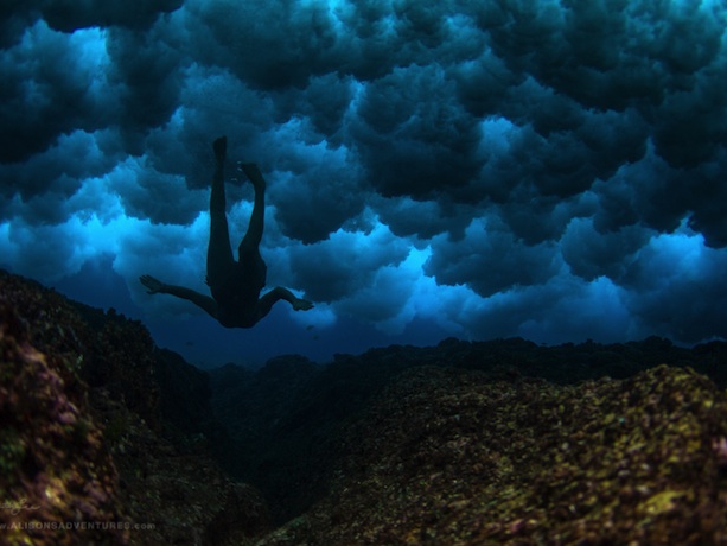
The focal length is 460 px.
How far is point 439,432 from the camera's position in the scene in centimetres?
984

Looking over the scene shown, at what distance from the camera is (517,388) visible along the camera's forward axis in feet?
37.0

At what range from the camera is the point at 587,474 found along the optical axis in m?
4.99

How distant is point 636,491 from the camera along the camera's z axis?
4123 millimetres

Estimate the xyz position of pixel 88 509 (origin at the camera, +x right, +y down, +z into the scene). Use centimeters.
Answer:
(-309, 266, 529)

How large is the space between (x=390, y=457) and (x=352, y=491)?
1.12 meters

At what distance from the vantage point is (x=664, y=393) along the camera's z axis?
5.51 m

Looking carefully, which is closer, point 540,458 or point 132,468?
point 540,458

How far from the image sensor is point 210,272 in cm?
2316

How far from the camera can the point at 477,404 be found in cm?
1038

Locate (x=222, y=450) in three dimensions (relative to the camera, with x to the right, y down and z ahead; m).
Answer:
(-5.43, 6.85, 18.00)

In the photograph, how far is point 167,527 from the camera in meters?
7.63

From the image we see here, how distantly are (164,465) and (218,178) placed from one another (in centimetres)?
1610

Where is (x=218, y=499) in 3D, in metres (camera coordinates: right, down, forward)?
(-3.16, 4.96, 10.23)

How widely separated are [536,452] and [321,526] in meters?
4.13

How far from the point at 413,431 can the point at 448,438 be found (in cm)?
138

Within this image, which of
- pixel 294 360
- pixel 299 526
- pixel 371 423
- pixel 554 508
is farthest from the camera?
pixel 294 360

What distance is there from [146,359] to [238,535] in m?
6.61

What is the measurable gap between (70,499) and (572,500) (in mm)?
5395

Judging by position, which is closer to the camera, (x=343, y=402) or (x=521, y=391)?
(x=521, y=391)

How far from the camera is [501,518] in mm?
5280

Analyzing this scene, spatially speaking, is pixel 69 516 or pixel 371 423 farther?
pixel 371 423

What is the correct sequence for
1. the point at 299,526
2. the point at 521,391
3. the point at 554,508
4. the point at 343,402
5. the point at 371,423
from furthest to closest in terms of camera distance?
the point at 343,402
the point at 371,423
the point at 521,391
the point at 299,526
the point at 554,508
